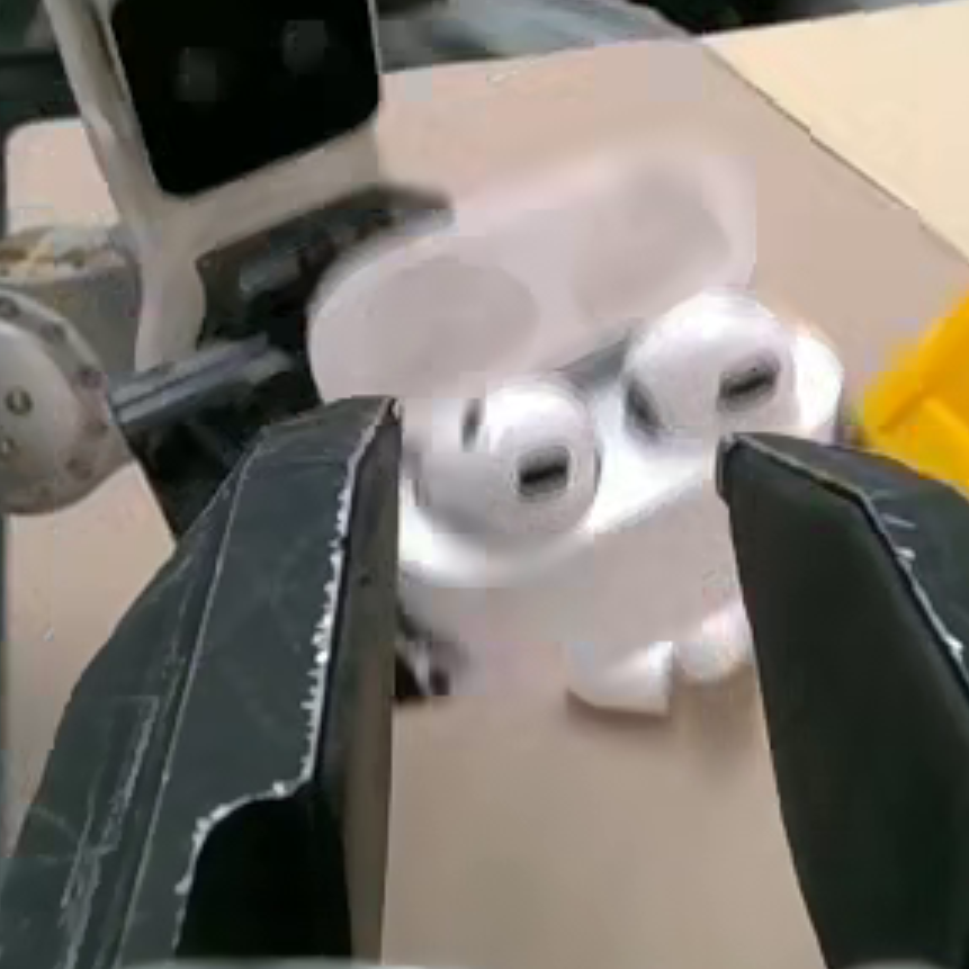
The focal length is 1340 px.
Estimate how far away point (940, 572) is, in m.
0.071
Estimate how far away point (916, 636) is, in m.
0.068
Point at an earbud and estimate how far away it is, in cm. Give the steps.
Location: (504, 457)
Opposite edges: (490, 393), (524, 537)
Span in the image = √((524 − 490)² + (537 − 393)²) = 148 px
Actual span ≈ 1.8 cm
Depth = focal length × actual span ÷ span in the image = 1340 × 1.8 ÷ 148 = 16.3 cm
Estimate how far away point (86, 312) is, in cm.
27.1
